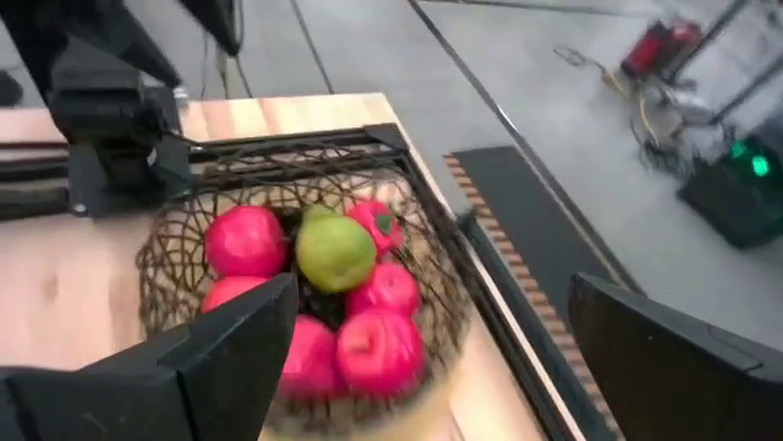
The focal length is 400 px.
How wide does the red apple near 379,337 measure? 7.3 cm
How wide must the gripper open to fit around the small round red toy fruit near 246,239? 7.4 cm
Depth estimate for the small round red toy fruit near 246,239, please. 38.7 cm
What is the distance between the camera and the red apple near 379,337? 33.1 cm
